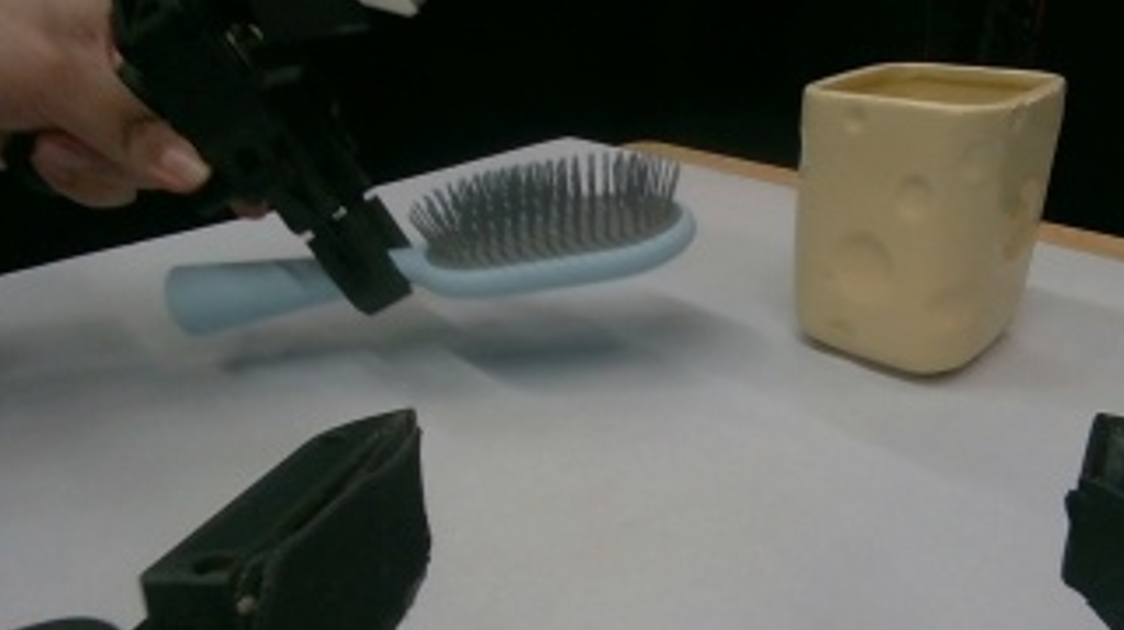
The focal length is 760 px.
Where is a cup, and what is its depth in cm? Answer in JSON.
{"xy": [929, 138], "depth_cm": 26.8}
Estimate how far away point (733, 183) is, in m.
0.57
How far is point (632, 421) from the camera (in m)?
0.30
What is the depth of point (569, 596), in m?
0.23
